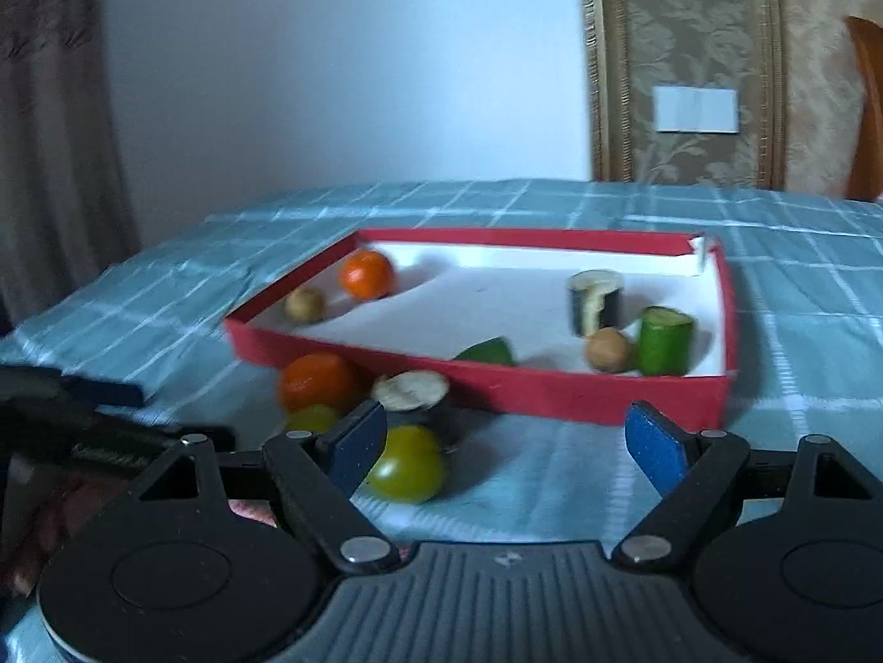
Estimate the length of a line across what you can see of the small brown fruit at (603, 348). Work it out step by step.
Actual size ≈ 2.6 cm
Endpoints: (585, 348), (631, 350)
Apparent size = sqrt((631 - 585)^2 + (350 - 348)^2) = 46 px
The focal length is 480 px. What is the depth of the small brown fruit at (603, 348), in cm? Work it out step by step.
Depth = focal length * actual size / apparent size = 480 * 2.6 / 46 = 27.1 cm
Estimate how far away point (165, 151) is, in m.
0.976
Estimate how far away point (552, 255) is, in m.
0.398
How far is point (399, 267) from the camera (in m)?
0.430
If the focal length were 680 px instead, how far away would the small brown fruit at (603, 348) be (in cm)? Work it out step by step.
Depth = focal length * actual size / apparent size = 680 * 2.6 / 46 = 38.4 cm
